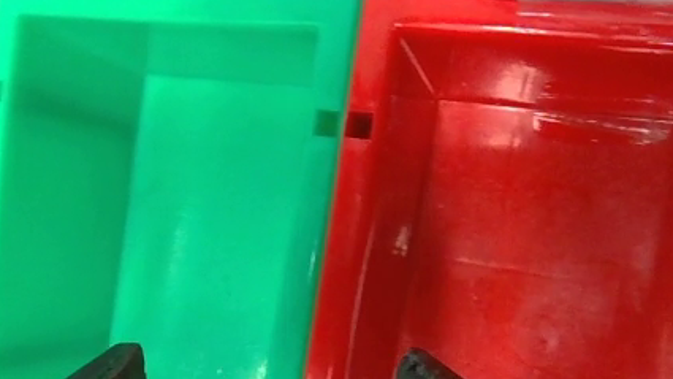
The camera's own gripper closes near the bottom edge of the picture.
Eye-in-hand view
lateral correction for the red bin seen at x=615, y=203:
right
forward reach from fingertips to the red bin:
8.1 cm
